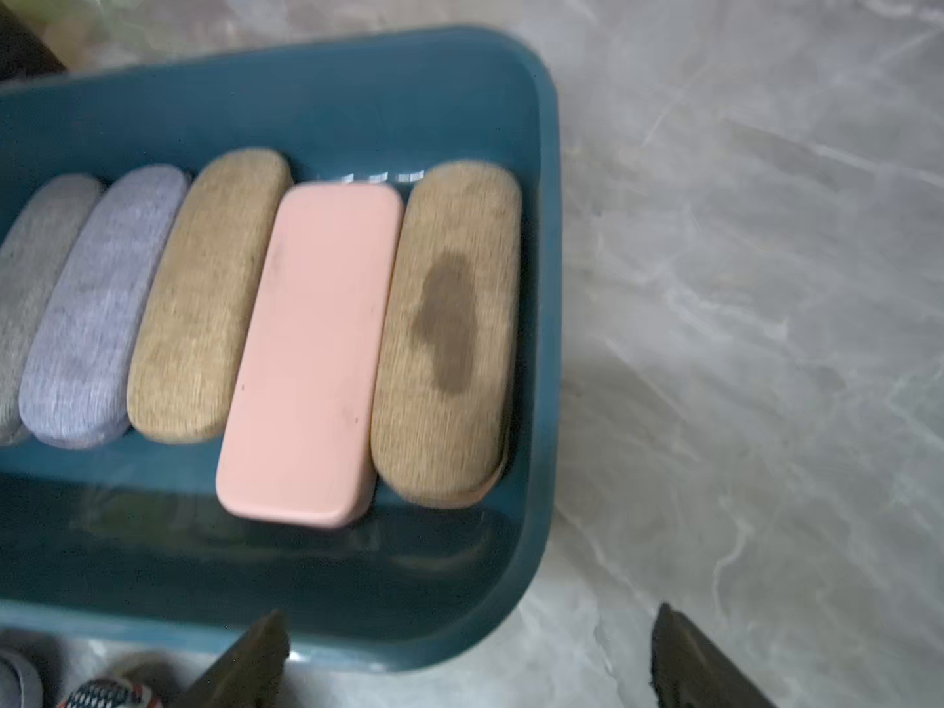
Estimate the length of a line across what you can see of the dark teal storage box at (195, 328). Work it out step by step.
Physical size ≈ 25.8 cm
Edges: (195, 61), (195, 648)
Apparent size = 648 - 61 = 587 px
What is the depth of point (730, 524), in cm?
19.2
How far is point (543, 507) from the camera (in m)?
0.136
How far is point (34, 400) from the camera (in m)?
0.224
